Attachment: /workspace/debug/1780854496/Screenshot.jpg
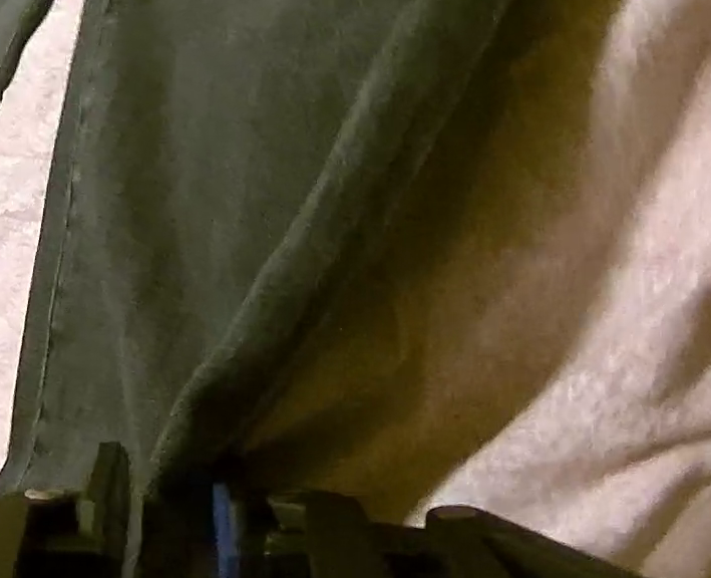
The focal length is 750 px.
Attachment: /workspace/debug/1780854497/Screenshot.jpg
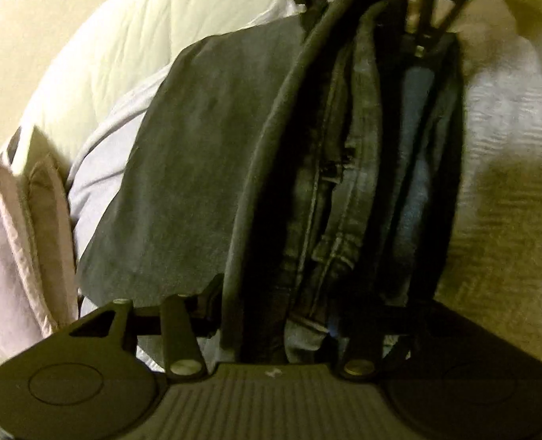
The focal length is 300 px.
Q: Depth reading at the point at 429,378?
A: roughly 5.2 cm
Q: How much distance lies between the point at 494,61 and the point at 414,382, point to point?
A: roughly 22.4 cm
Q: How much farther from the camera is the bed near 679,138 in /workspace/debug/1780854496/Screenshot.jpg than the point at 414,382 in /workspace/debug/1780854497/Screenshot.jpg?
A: 8.6 cm
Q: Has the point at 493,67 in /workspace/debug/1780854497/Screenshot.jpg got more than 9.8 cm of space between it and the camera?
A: yep
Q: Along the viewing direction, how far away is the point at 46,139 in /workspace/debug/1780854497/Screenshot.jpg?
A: roughly 51.8 cm
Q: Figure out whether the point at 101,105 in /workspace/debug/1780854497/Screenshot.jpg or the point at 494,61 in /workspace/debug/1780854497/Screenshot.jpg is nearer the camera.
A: the point at 494,61 in /workspace/debug/1780854497/Screenshot.jpg
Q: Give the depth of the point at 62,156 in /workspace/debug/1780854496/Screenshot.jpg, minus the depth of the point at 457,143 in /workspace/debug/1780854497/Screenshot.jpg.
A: 8.3 cm
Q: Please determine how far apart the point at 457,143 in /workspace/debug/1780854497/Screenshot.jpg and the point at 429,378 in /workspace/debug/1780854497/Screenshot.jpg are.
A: roughly 15.2 cm
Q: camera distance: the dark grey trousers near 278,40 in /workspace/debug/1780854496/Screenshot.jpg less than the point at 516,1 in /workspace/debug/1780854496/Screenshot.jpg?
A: nope
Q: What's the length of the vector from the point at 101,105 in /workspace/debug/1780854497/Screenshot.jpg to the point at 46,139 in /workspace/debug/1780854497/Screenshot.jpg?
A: roughly 23.0 cm
